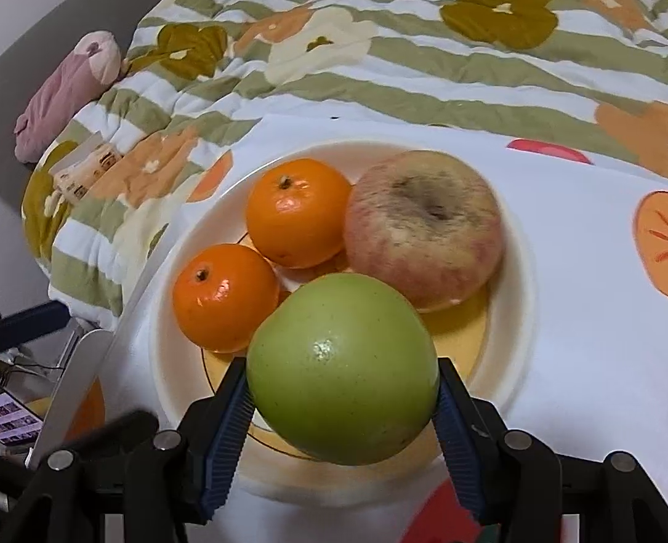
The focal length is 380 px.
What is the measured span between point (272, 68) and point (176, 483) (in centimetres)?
81.8

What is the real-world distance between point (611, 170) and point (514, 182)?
77mm

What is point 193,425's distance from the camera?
0.272 feet

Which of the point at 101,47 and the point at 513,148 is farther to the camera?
the point at 101,47

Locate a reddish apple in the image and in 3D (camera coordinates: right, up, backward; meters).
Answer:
(423, 225), at (0.034, 0.017, -0.139)

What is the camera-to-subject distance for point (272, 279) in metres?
0.190

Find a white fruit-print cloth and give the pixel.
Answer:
(614, 341)

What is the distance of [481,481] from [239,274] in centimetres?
14.3

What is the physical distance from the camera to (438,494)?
0.145m

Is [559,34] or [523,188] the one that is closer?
[523,188]

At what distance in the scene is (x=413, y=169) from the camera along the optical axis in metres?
0.151

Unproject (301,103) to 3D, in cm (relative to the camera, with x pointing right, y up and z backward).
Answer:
(-6.0, 30.4, -63.8)

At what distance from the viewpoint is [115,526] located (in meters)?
0.141

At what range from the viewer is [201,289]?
6.92 inches

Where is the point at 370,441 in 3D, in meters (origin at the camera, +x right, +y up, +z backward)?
(0.009, -0.044, -0.091)

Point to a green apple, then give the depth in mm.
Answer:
(340, 370), 90 mm

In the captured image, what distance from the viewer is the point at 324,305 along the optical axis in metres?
0.099

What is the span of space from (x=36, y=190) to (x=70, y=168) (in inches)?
6.96

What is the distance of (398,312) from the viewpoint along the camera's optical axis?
0.099m

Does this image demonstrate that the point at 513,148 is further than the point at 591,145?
No
